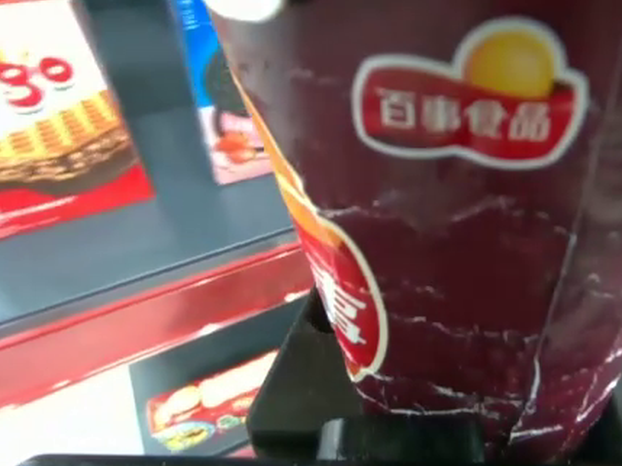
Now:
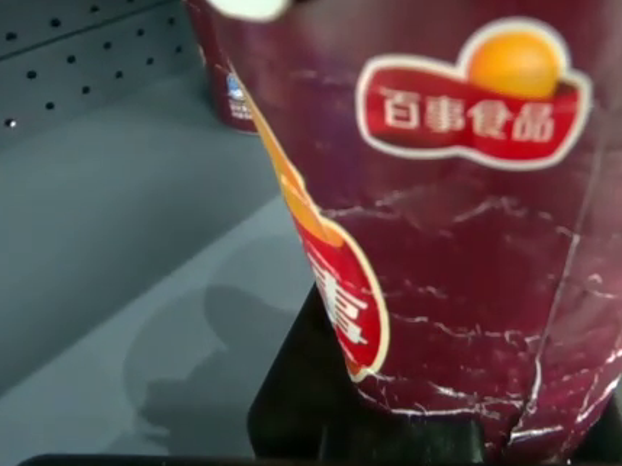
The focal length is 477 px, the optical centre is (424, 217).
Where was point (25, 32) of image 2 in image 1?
out of view
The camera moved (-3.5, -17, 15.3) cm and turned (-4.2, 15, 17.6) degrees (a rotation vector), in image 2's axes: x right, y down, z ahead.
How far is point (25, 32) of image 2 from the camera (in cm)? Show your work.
Match in image 1: out of view, so can't triangulate
Depth ~ 25.8 cm
